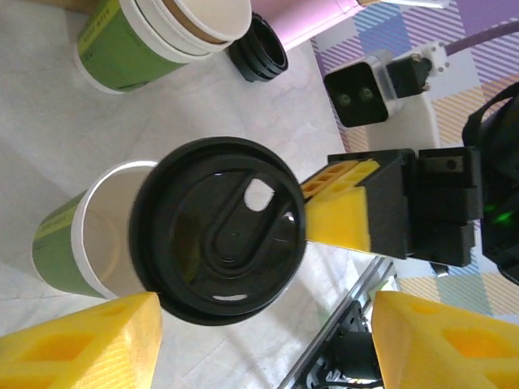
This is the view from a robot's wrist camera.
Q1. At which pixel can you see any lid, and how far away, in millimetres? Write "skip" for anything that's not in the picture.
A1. (x=219, y=230), 153 mm

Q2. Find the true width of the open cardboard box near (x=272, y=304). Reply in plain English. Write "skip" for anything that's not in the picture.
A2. skip

